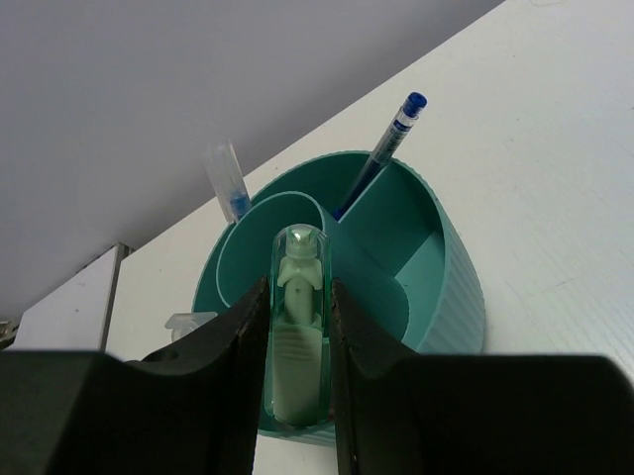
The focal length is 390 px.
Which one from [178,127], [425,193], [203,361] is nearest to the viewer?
[203,361]

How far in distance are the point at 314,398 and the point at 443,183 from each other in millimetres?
205

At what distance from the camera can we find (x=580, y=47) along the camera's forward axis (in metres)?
0.278

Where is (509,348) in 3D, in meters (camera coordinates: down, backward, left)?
(0.057, -0.209, -0.104)

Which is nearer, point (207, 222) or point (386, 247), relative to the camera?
point (386, 247)

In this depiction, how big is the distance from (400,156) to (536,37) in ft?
0.462

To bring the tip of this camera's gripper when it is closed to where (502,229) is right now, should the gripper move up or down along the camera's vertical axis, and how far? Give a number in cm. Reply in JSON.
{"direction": "up", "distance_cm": 2.6}

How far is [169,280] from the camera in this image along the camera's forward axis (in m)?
0.423

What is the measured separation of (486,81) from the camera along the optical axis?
31.0cm

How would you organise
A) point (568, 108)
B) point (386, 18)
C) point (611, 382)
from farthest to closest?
point (386, 18), point (568, 108), point (611, 382)

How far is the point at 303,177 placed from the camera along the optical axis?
0.228 m

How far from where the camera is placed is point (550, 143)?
0.832ft

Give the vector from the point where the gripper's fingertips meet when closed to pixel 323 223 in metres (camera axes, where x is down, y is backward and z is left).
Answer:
(-0.025, -0.013, -0.009)

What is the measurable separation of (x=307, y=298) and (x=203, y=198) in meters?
0.409

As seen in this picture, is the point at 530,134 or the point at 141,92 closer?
the point at 530,134

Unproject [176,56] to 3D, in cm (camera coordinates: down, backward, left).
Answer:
(-18.1, -37.2, 13.6)

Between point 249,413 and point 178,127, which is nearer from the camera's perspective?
point 249,413

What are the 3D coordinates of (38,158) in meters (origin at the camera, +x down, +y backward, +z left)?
(-0.094, -0.425, 0.309)

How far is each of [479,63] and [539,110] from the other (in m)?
0.081

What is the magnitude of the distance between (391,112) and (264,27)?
147 mm

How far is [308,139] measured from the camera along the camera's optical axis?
408 mm

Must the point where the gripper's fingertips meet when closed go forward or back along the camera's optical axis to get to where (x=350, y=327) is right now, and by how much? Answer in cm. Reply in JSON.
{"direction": "back", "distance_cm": 5.2}

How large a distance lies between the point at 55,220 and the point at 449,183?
479 millimetres

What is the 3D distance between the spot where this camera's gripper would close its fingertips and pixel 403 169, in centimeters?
7.6

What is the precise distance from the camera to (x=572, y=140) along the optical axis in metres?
0.247

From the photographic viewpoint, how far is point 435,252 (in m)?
0.217

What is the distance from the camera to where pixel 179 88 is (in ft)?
1.298
